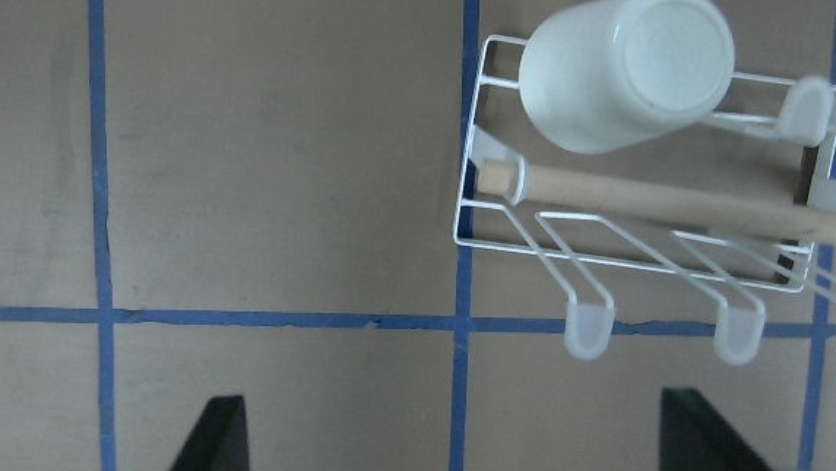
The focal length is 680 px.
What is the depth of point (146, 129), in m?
0.438
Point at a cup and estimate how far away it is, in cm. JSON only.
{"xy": [621, 70], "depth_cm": 26.9}
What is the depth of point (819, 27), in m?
0.429
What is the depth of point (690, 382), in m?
0.456
